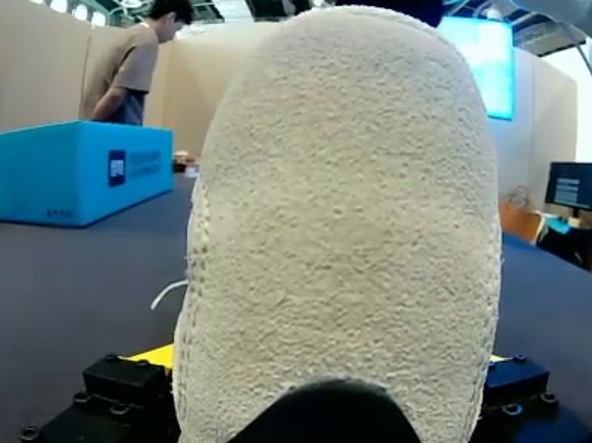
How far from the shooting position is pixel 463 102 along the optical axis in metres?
0.06

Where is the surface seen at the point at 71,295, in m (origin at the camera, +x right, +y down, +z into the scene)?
(-0.169, 0.055, 0.189)

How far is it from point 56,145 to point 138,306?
297 mm

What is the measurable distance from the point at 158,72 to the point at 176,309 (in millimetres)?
2738

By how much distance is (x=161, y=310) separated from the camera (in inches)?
7.51

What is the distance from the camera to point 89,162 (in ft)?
1.17

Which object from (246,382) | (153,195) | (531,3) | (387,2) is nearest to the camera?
(246,382)

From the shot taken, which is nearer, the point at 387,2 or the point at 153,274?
the point at 387,2

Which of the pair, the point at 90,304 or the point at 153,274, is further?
the point at 153,274

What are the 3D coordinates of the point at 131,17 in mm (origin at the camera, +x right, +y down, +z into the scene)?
(-3256, -3904, 4563)

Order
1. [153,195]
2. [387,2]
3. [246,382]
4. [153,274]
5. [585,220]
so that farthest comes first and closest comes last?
1. [585,220]
2. [153,195]
3. [153,274]
4. [387,2]
5. [246,382]

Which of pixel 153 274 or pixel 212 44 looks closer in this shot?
pixel 153 274

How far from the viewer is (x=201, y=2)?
478.7cm

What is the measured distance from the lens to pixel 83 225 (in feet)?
1.17

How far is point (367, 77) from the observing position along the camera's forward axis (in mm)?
58

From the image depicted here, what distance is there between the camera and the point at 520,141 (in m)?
1.90

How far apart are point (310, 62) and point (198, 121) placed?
2.65 m

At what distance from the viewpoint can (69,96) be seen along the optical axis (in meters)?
1.76

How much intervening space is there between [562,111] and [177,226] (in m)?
3.11

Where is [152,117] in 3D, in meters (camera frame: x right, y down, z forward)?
(-1.228, -0.873, 2.389)

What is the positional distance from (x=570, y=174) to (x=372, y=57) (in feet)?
8.94

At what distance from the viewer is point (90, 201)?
0.37 metres

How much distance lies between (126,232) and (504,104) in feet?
6.47
